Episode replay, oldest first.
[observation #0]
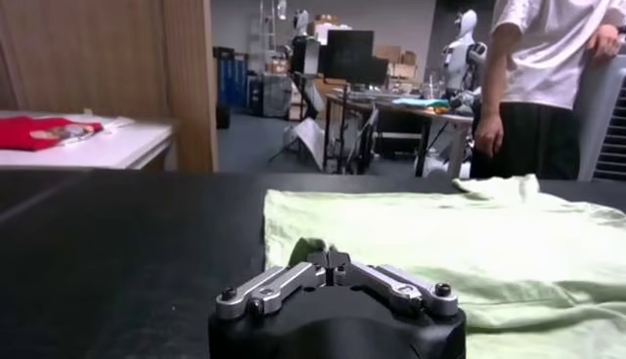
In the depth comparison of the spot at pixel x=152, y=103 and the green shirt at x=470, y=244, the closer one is the green shirt at x=470, y=244.
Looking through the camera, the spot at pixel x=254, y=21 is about 7.338m away.
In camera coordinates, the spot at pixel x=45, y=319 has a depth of 0.240m.
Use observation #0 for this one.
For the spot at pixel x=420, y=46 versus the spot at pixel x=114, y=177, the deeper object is the spot at pixel x=420, y=46.
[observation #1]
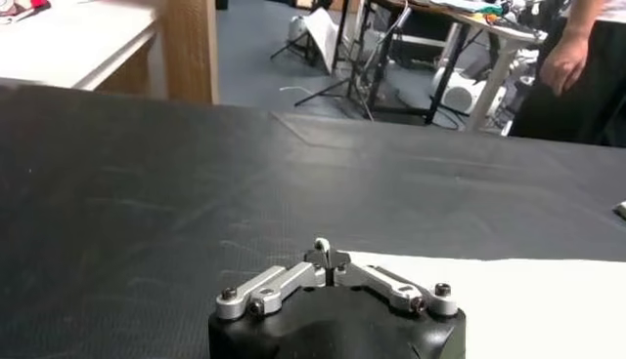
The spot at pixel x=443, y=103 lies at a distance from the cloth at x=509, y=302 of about 2.683m.
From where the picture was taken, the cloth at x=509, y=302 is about 0.216m away.
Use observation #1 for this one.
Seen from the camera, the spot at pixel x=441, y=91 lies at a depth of 2.279m.
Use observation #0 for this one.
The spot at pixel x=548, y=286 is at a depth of 0.302m.
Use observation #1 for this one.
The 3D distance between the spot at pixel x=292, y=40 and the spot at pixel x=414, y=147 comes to 3.353m.
